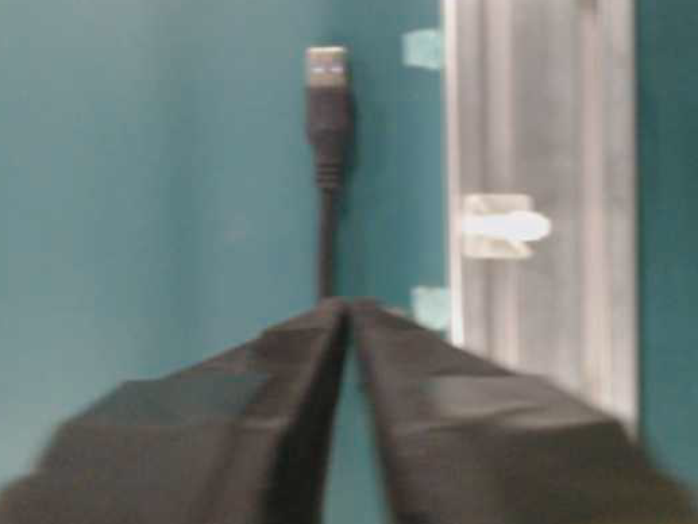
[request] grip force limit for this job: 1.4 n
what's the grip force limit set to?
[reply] the grip force limit is 1.4 n.
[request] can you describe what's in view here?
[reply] a black cable with a usb-style plug lies on a teal surface, with its metal end pointing toward the top of the photo. to the right there's a long silvery rail with a small whitish clip-like piece on it, and a couple of pale green patches sit along its left edge. dark gripper fingers reach in from the bottom, and the picture is a bit blurry.
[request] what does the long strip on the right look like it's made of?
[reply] silvery metal, maybe aluminum
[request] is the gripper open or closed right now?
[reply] it looks nearly closed, with the fingertips almost together around the cable.
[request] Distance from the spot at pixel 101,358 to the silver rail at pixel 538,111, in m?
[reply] 0.175 metres
